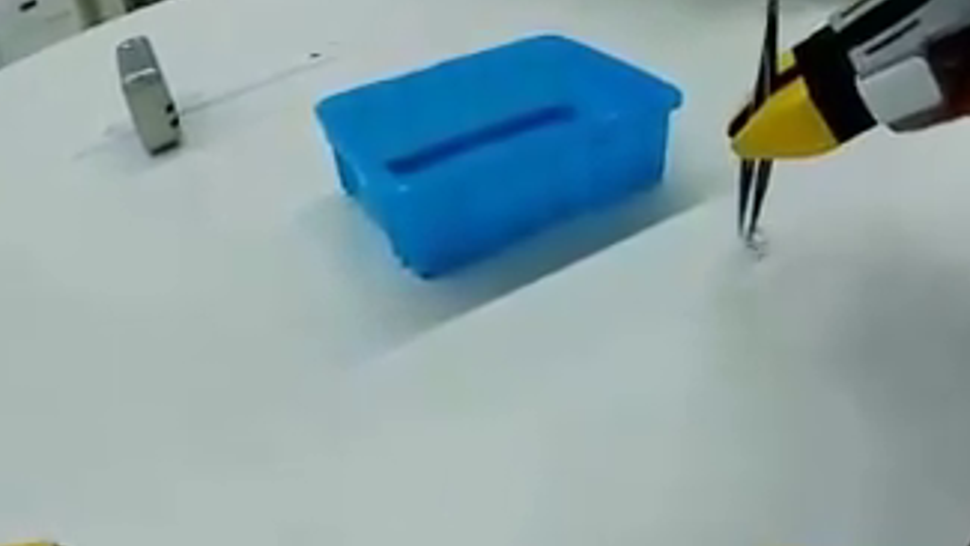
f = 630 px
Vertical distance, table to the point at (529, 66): 1.5 in.
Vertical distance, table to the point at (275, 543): 0.0 in.
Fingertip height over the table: 3.0 in.
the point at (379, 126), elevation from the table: 1.2 in.
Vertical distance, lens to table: 7.6 in.
